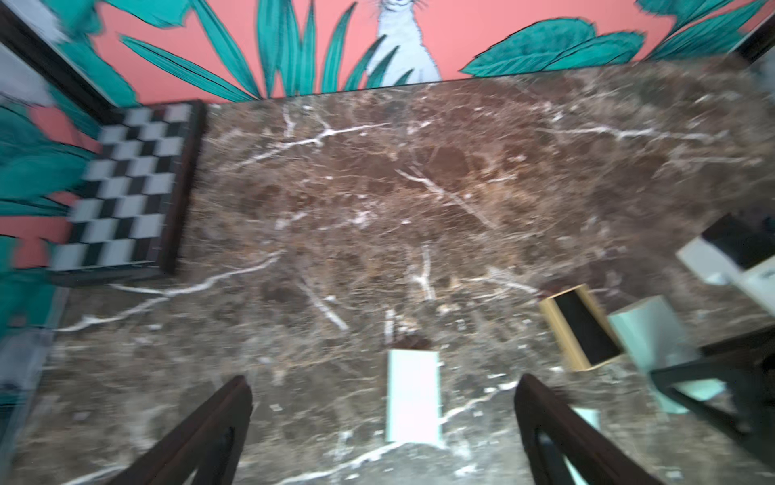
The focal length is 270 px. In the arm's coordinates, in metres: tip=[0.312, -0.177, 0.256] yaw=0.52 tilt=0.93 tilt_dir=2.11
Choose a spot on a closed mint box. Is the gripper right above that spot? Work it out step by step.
Closed mint box: at (412, 394)
Where the gripper would land: (387, 383)
Gap right in the picture ≈ 0.026 m
Gap up in the picture ≈ -0.010 m
Picture right, in the arm's axes = (cos(yaw), sin(yaw)) = (cos(0.52), sin(0.52)) = (0.868, 0.497)
Picture up, in the arm's axes = (-sin(yaw), cos(yaw)) = (-0.497, 0.868)
Move = gap right × picture right + gap up × picture up = 0.026 × (0.868, 0.497) + (-0.010) × (-0.497, 0.868) = (0.028, 0.004) m
Target = tip + move = (0.312, -0.177) + (0.028, 0.004) = (0.340, -0.173) m
Distance to move = √(0.028² + 0.004²) = 0.028 m
Lined up (within 0.02 m)? 0.028 ≥ 0.02, so no
